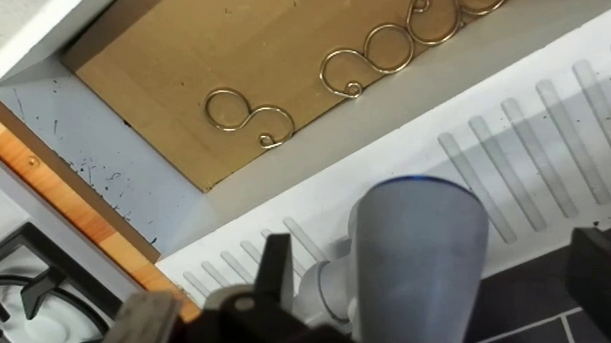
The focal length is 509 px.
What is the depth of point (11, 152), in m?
0.320
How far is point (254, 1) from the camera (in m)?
0.343
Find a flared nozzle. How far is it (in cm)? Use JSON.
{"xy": [416, 263], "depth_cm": 23.5}
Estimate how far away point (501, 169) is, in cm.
28.1
